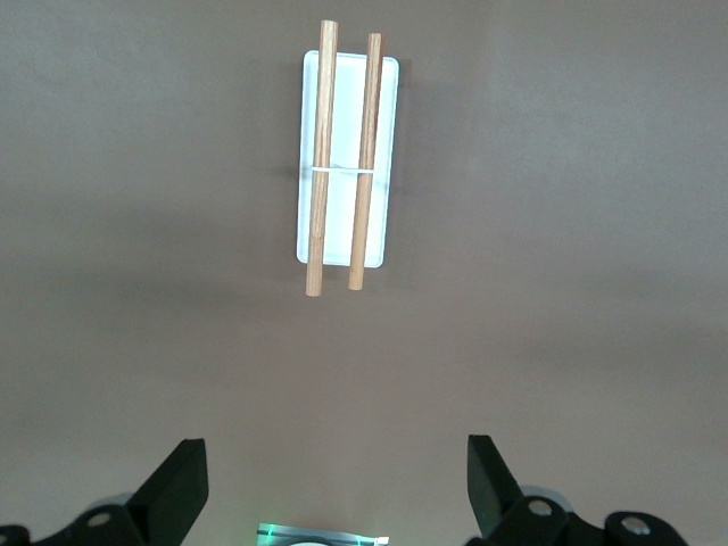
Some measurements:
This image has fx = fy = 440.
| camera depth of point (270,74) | 19.2 inches |
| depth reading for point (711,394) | 23.9 inches |
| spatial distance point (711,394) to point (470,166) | 18.5 inches |
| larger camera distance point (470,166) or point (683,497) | point (683,497) |
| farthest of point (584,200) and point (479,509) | point (584,200) |
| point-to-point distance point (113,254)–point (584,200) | 22.7 inches |
